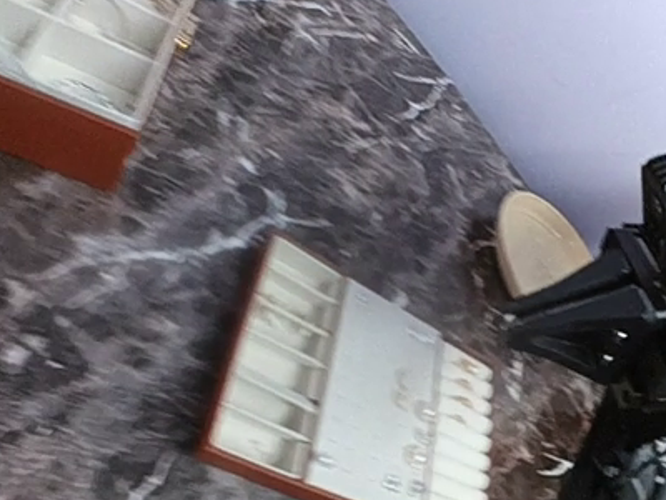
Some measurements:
Comparing the spot at (x=601, y=42) with the spot at (x=593, y=372), the nearer to the camera is the spot at (x=593, y=372).
The depth at the spot at (x=420, y=34) is 79.7 cm.
The depth of the spot at (x=290, y=107) is 48.5 cm.
Measured from the camera, the farther of the spot at (x=452, y=495) and the spot at (x=142, y=347) is the spot at (x=452, y=495).
The 3D distance between the spot at (x=601, y=42) and the spot at (x=420, y=34) comes to 26.5 cm.
The z-distance from the camera to the spot at (x=112, y=407) is 27.9 cm.
The spot at (x=593, y=372) and the spot at (x=452, y=495) are 13.2 cm apart.
